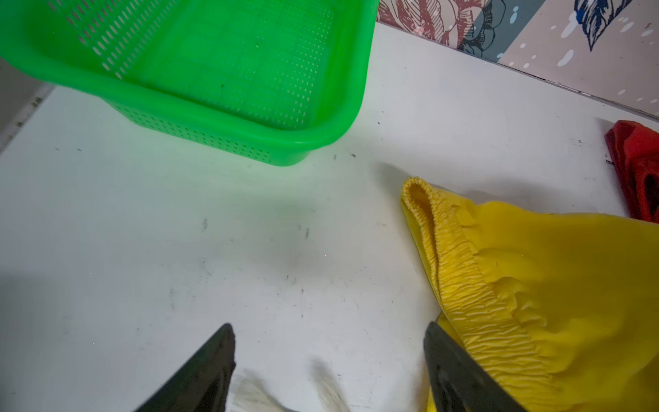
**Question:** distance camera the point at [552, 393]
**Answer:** 0.157 m

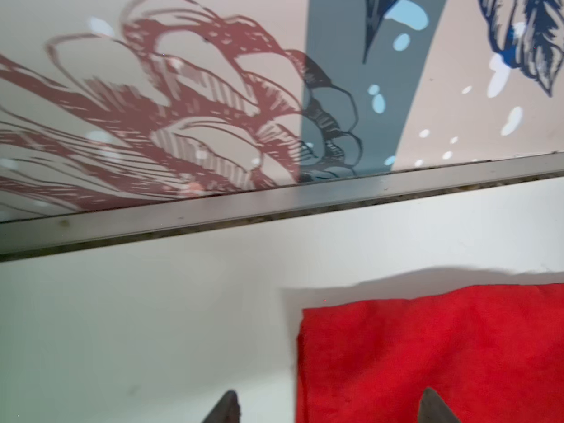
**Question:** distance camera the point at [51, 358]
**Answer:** 0.178 m

